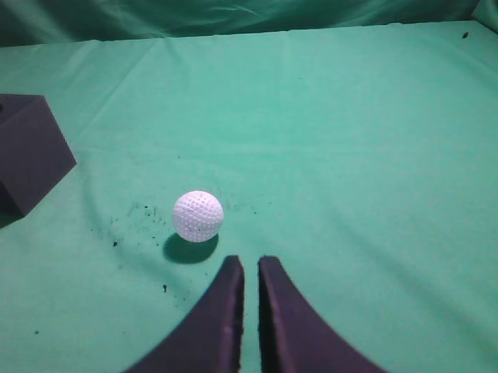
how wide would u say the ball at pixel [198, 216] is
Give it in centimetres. 3.7 centimetres
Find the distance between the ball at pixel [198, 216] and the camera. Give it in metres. 0.274 metres
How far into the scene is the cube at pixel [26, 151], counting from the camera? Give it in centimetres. 34.0 centimetres
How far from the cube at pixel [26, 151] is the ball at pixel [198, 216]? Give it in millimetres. 180 millimetres
